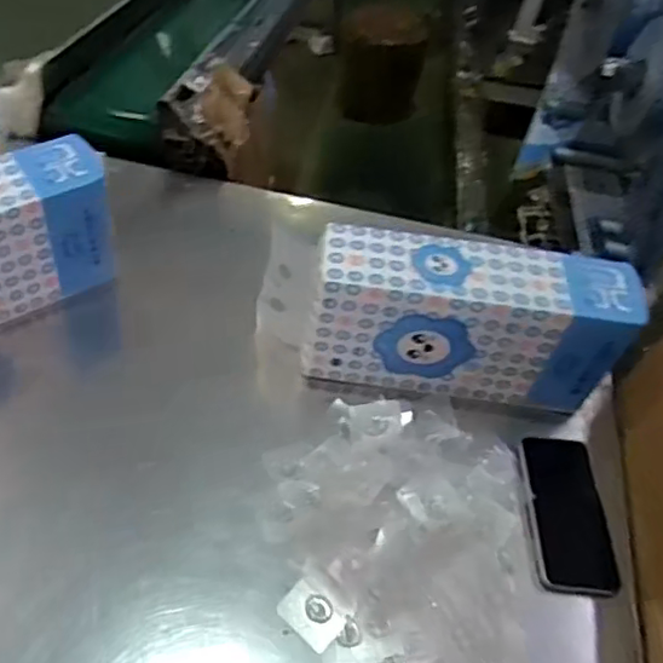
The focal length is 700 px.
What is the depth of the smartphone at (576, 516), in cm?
70.0
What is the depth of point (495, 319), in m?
0.703
